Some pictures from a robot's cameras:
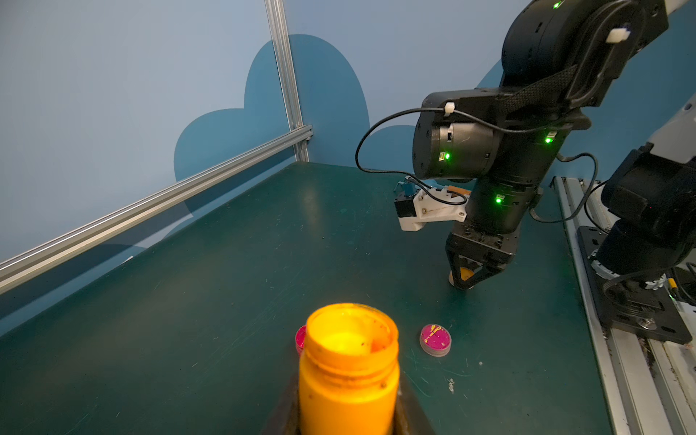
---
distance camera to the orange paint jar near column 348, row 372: 6.1cm
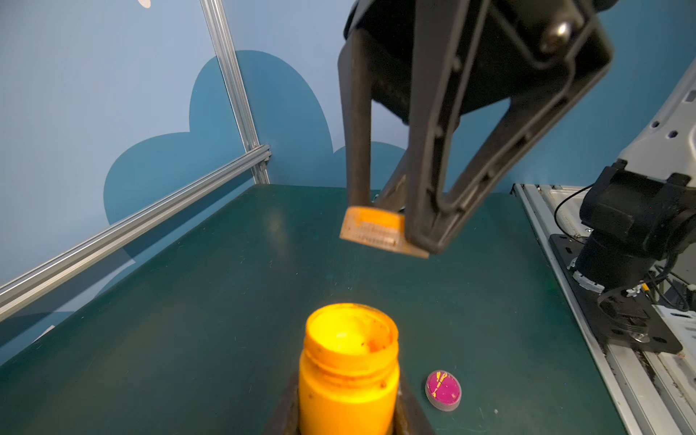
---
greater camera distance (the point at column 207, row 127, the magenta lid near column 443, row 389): the point at column 207, row 127
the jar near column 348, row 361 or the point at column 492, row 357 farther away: the point at column 492, row 357
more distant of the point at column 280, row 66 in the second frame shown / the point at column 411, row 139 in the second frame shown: the point at column 280, row 66 in the second frame shown
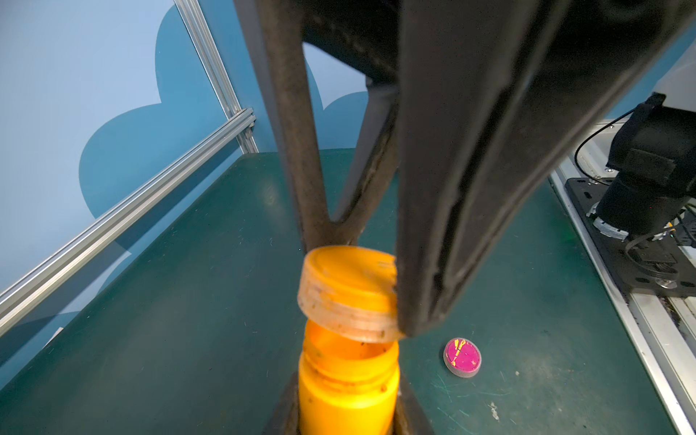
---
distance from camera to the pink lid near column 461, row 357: 23.9cm
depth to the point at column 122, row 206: 42.0cm
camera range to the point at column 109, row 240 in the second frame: 40.6cm
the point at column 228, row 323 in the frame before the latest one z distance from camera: 34.1cm
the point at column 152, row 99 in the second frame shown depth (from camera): 47.4cm
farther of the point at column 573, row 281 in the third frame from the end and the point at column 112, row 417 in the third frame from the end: the point at column 573, row 281 in the third frame from the end
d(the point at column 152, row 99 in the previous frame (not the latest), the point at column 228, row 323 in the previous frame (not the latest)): 43.9cm
